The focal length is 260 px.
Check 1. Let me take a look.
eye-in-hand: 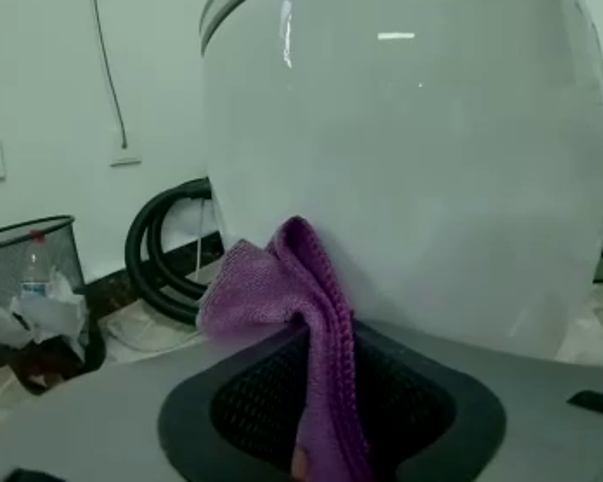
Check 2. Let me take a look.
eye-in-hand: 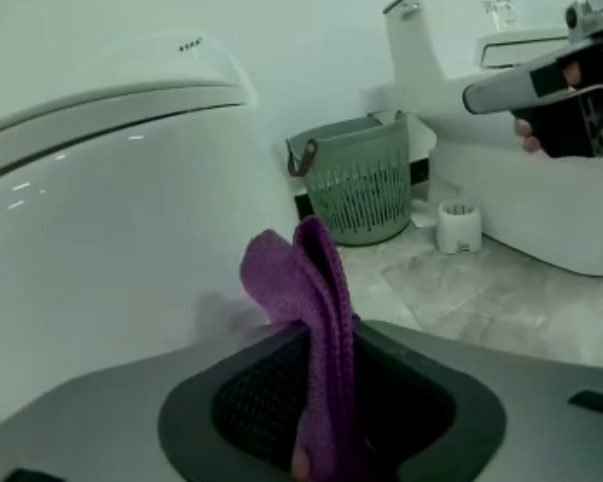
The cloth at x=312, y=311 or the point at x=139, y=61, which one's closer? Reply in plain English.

Should be the cloth at x=312, y=311.

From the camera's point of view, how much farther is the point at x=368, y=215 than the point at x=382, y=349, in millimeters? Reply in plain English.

By about 581 millimeters.

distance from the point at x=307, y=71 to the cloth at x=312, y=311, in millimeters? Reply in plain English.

They're about 853 millimeters apart.

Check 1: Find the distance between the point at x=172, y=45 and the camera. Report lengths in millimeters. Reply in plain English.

It's roughly 625 millimeters from the lens.

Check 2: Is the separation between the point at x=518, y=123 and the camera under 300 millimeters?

Yes.

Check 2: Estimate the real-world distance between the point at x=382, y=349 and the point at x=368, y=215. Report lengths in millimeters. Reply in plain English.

Around 608 millimeters, point to point.

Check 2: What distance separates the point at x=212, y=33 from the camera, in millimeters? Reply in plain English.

Around 635 millimeters.

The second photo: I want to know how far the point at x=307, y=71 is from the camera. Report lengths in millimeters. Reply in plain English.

Depth: 734 millimeters.

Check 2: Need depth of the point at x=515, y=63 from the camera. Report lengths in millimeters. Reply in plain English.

About 293 millimeters.

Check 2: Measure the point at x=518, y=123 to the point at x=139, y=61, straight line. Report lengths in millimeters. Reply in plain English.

I get 614 millimeters.

